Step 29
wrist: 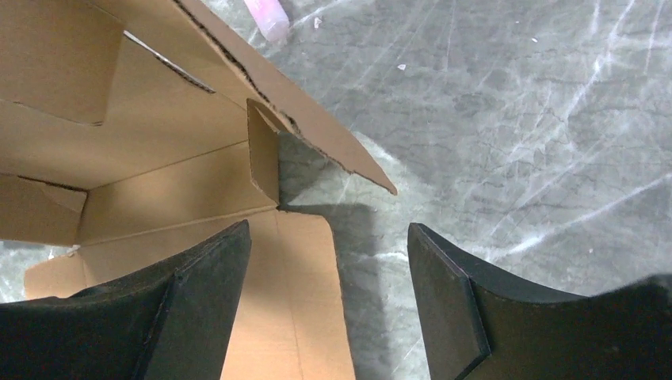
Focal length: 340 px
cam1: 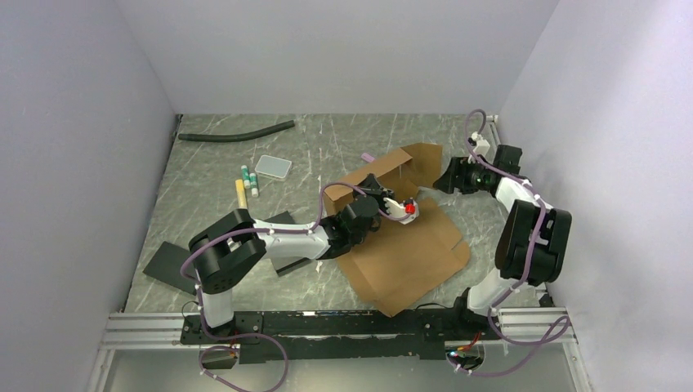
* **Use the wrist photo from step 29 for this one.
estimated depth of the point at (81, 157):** 28.2 centimeters
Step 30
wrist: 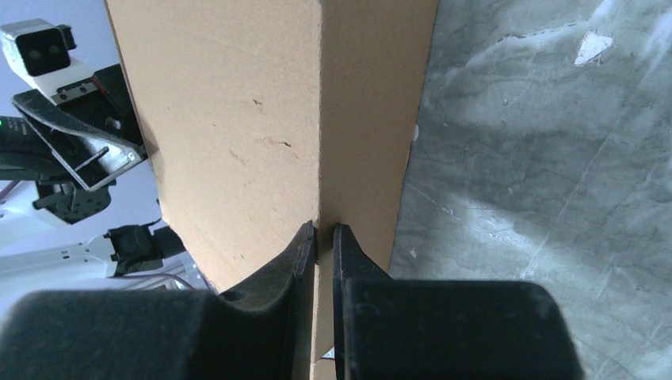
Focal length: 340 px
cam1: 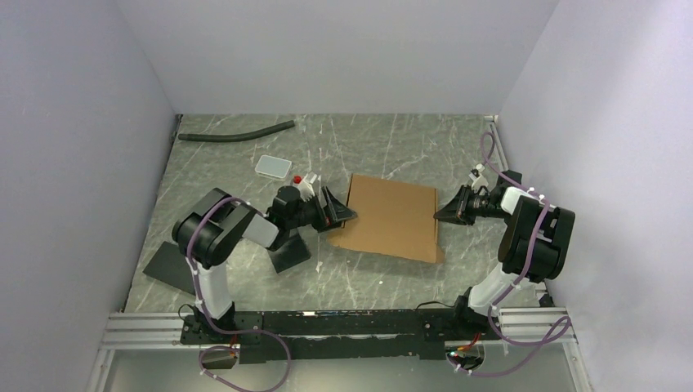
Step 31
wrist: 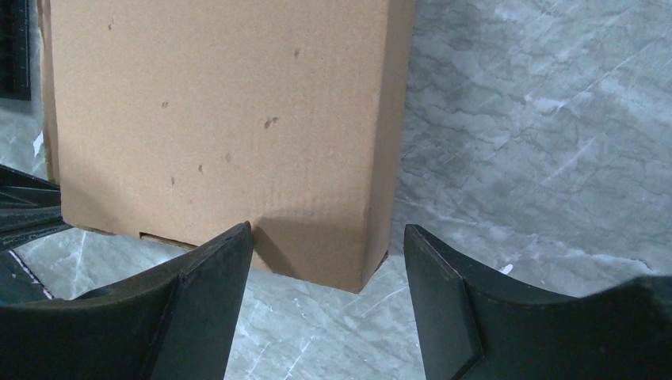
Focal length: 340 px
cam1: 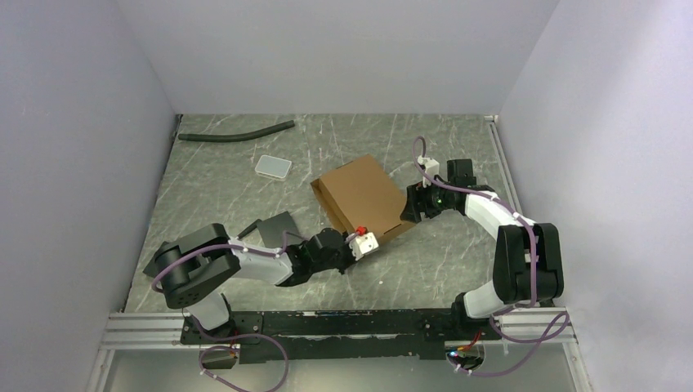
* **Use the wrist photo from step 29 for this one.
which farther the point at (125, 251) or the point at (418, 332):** The point at (125, 251)
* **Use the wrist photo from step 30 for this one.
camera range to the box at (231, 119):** 17.6 centimeters
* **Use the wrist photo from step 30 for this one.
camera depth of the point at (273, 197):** 16.8 centimeters
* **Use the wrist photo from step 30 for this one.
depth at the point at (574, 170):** 11.3 centimeters
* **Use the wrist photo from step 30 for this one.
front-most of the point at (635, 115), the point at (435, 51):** The point at (635, 115)
